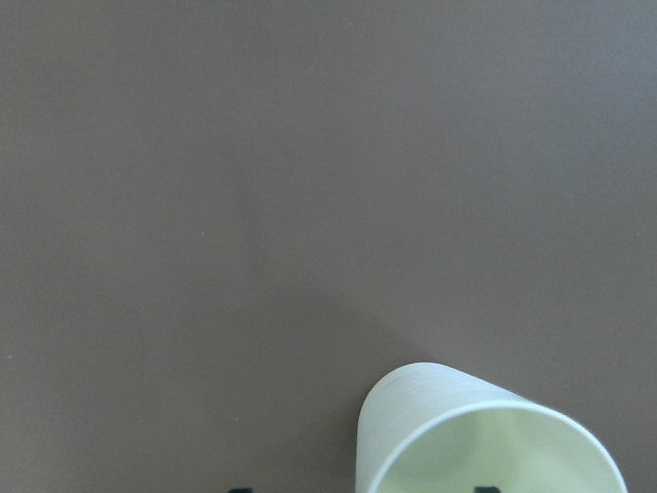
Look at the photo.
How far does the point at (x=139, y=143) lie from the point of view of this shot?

About 7.9 inches

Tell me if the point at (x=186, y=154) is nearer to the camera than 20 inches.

Yes

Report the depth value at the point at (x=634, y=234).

About 8.4 inches

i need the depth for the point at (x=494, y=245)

About 8.3 inches

